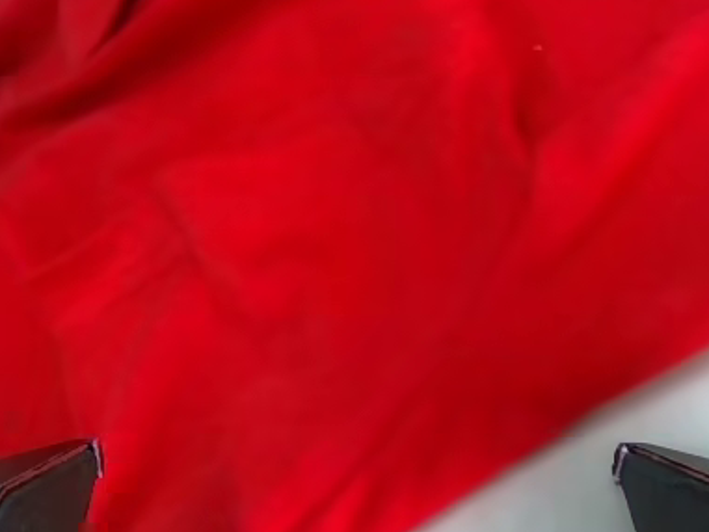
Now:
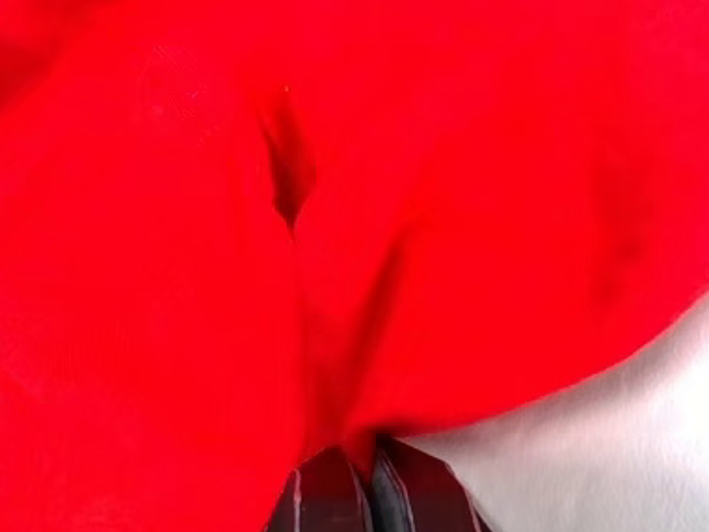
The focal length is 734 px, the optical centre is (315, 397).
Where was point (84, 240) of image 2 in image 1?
[329, 161]
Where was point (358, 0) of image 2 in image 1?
out of view
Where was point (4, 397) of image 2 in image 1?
[242, 302]
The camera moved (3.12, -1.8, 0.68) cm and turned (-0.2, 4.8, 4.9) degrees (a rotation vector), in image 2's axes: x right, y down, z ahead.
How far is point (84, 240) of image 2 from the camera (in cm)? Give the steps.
Match in image 1: (329, 161)
Lens distortion: small
With the camera's turn undone = (329, 161) rotated by (0.2, -4.8, -4.9) degrees = (247, 160)
Shift in x = 247 - 84 = 163 px
Pixels from centre = 247 - 315 = -68 px
Depth = (focal length * move right - pixels from centre * move ahead) / shift = (734 * 3.12 - (-68) * 0.68) / 163 = (2290.08 - (-46.24)) / 163 = 2336.32 / 163 = 14.3 cm
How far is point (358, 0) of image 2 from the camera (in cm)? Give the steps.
Match in image 1: out of view, so can't triangulate
Depth ~ 10.7 cm
